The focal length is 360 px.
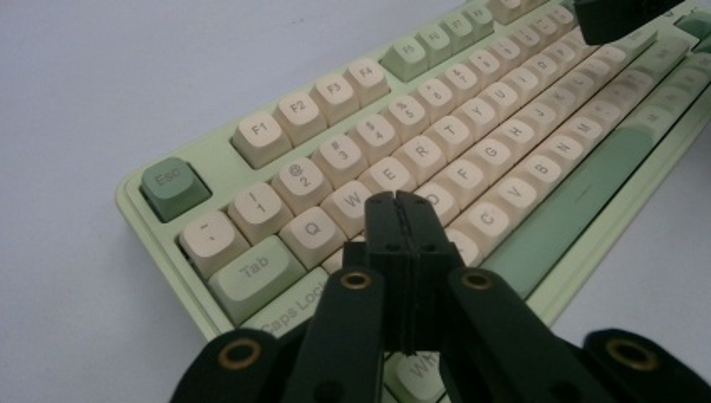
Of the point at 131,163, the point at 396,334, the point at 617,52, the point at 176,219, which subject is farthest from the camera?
the point at 617,52

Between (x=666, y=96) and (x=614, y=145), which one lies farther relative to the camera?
(x=666, y=96)

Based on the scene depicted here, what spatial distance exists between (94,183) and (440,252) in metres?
0.171

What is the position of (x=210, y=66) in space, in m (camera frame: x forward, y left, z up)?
(0.222, 0.088, 0.083)

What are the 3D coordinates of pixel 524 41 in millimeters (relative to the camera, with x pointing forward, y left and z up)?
(195, -92, 86)

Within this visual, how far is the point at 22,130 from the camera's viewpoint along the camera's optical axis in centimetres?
18.6

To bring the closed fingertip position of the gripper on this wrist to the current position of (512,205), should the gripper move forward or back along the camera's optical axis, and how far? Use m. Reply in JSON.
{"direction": "forward", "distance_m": 0.026}

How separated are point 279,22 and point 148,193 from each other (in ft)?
0.574

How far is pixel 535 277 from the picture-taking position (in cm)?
12.6

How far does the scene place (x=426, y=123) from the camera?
0.160m

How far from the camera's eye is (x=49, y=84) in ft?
0.675

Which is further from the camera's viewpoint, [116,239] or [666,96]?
[666,96]

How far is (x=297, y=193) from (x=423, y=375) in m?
0.072

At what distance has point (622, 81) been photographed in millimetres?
189

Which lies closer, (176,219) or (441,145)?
(176,219)

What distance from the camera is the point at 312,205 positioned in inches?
5.31

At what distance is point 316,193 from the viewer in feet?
0.442

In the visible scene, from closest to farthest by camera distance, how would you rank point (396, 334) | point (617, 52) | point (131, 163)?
1. point (396, 334)
2. point (131, 163)
3. point (617, 52)

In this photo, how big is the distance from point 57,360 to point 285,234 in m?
0.093

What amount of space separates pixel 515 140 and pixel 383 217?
0.099m

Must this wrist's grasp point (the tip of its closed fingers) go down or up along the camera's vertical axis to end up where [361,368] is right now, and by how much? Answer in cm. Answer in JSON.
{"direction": "down", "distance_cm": 1.7}

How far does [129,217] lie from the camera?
0.129 m

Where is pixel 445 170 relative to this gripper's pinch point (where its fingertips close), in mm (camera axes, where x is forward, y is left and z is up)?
(35, -26, 19)

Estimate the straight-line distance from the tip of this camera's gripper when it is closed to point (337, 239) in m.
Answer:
0.024

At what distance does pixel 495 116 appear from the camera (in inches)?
6.54

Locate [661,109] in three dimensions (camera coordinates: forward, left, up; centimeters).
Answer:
(17.7, -15.2, 4.5)

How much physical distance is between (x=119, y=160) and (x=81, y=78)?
7.5cm
